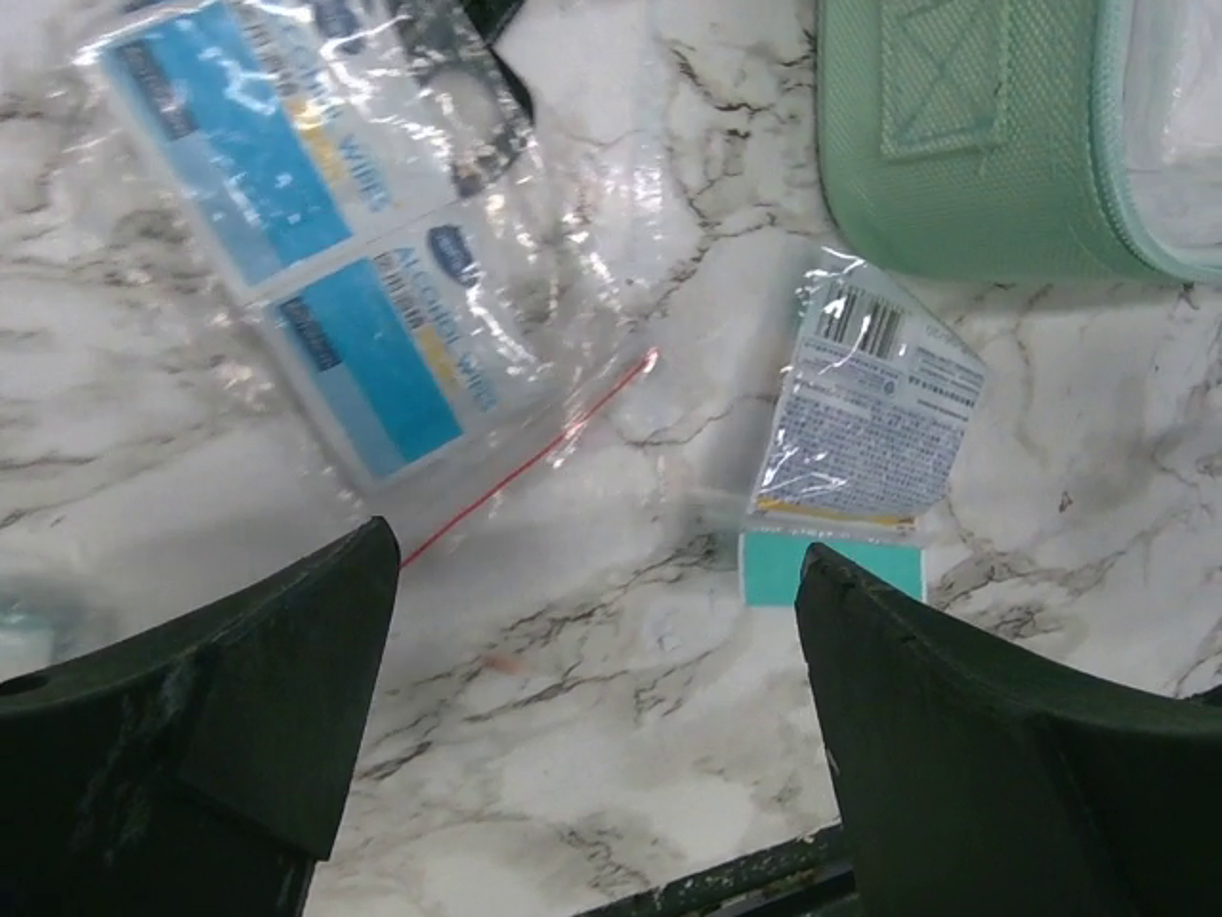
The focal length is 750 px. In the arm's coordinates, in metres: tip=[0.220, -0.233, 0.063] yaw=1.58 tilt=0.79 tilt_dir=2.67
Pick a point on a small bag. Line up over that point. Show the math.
Small bag: at (1007, 138)
Where the gripper would land: (511, 507)
Gap right in the image ≈ 0.086 m
Gap up in the image ≈ 0.083 m
Image right, in the arm's axes = (cos(yaw), sin(yaw)) = (cos(1.58), sin(1.58)) = (-0.009, 1.000)
Image up, in the arm's axes = (-sin(yaw), cos(yaw)) = (-1.000, -0.009)
Move = gap right × image right + gap up × image up = 0.086 × (-0.009, 1.000) + 0.083 × (-1.000, -0.009) = (-0.084, 0.085) m
Target = tip + move = (0.220, -0.233) + (-0.084, 0.085) = (0.136, -0.148) m
Distance to move = √((-0.084)² + 0.085²) = 0.120 m
Lined up before moving (within 0.02 m)? 0.120 ≥ 0.02, so no
